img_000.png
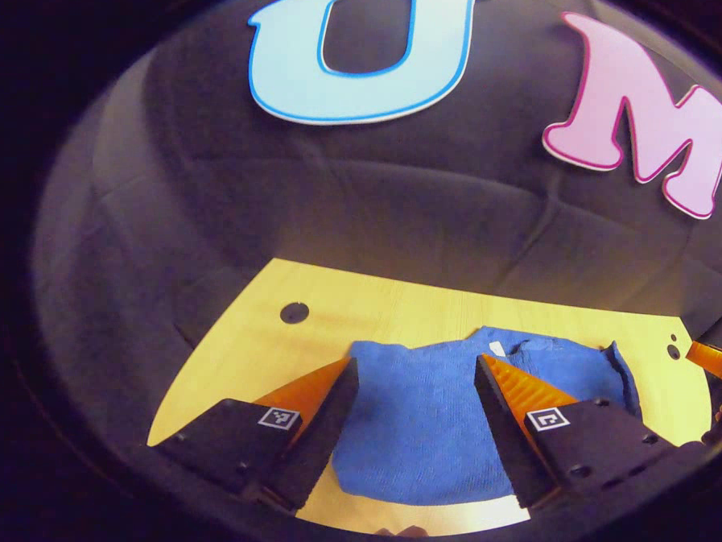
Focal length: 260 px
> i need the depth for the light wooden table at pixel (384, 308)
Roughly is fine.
458 mm
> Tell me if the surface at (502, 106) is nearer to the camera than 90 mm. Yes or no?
no
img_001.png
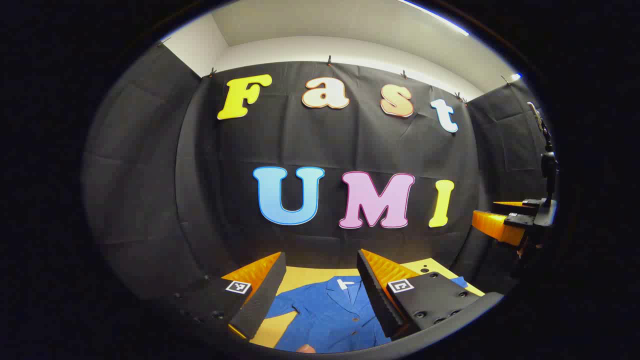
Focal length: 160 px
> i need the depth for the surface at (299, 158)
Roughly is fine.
683 mm
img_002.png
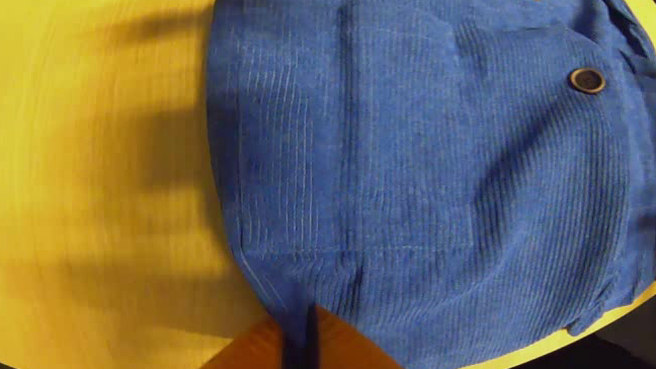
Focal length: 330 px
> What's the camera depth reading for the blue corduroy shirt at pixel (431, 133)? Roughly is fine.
151 mm
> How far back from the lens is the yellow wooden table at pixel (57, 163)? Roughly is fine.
125 mm
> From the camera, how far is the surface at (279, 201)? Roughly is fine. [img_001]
702 mm
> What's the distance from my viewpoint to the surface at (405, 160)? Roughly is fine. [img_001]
662 mm
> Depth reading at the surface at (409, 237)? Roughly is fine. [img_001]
691 mm
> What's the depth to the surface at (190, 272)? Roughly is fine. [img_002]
134 mm
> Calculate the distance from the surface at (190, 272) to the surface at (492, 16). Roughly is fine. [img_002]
237 mm
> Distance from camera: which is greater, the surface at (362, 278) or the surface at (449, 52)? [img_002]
the surface at (449, 52)
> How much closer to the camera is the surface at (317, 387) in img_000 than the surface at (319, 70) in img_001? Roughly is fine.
524 mm
